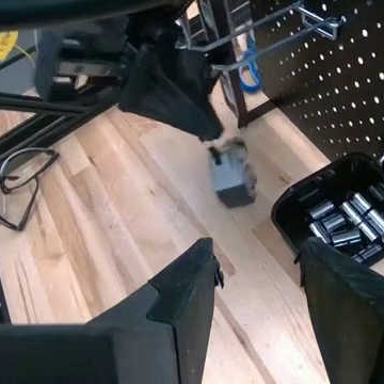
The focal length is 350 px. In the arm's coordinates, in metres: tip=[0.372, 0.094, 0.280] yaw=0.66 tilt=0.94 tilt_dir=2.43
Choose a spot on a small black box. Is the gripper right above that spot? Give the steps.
Small black box: pixel (351, 218)
Going straight down, the gripper lands at: (312, 357)
Offset right in the picture ≈ 0.056 m
Offset up in the picture ≈ 0.119 m
Picture right, in the arm's axes = (cos(yaw), sin(yaw)) = (cos(0.66), sin(0.66)) = (0.790, 0.613)
Picture up, in the arm's axes = (-sin(yaw), cos(yaw)) = (-0.613, 0.790)
Move = offset right × picture right + offset up × picture up = 0.056 × (0.790, 0.613) + 0.119 × (-0.613, 0.790) = (-0.029, 0.128) m
Goal = tip + move = (0.372, 0.094) + (-0.029, 0.128) = (0.343, 0.222) m
Length of the move = √((-0.029)² + 0.128²) = 0.131 m
Lined up (within 0.02 m)? 0.131 ≥ 0.02, so no
